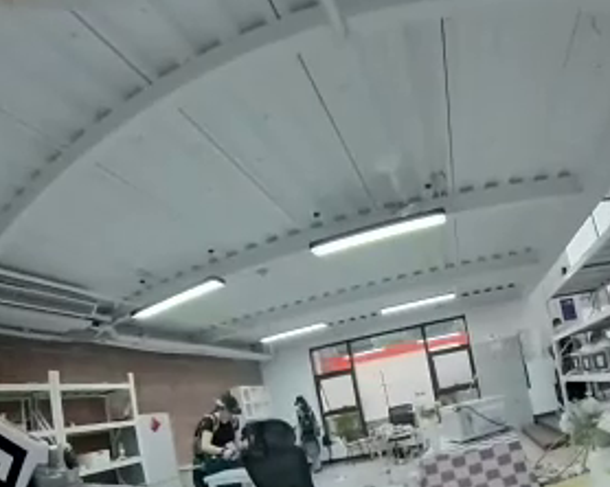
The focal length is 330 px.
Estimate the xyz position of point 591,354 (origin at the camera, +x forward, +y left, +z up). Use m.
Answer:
(1.838, -2.198, -0.730)

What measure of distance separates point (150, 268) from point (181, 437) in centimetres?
271.3

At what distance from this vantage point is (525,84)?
6.077 ft

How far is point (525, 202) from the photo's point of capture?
2.72 m

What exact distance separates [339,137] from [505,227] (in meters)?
2.39

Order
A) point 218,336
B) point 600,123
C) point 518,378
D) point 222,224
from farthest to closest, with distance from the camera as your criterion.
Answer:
point 218,336 → point 518,378 → point 222,224 → point 600,123

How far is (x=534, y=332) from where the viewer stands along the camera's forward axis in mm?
3992

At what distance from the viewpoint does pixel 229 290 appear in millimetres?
4628

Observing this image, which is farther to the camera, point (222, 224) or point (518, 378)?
point (518, 378)

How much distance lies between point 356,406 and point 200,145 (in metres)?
4.12

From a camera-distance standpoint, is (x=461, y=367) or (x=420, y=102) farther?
(x=461, y=367)

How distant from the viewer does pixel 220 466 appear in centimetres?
298.8

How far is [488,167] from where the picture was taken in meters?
2.62

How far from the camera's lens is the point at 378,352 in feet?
15.78

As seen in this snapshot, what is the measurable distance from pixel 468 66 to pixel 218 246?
104.94 inches

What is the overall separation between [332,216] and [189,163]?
1.32 meters

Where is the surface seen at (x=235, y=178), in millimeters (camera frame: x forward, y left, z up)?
(2738, 514, 481)

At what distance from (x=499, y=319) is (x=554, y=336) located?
6.309 ft

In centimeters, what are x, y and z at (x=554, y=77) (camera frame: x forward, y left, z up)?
(175.4, -138.4, 118.7)

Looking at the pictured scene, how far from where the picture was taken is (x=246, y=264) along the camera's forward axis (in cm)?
365.1

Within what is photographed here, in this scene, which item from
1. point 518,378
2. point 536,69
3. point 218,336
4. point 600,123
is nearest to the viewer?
point 536,69

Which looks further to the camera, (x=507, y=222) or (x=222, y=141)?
(x=507, y=222)

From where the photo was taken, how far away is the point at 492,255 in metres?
4.27
